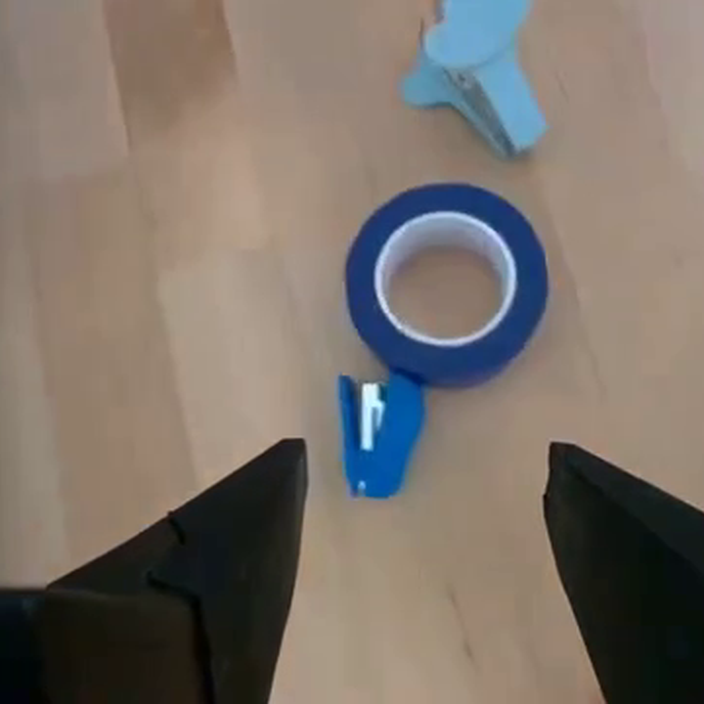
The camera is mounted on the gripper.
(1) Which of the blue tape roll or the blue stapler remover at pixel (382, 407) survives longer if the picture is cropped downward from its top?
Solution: the blue stapler remover
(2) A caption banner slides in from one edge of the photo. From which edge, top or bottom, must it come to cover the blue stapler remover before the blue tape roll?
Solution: bottom
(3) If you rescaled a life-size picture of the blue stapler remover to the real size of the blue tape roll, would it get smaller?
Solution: no
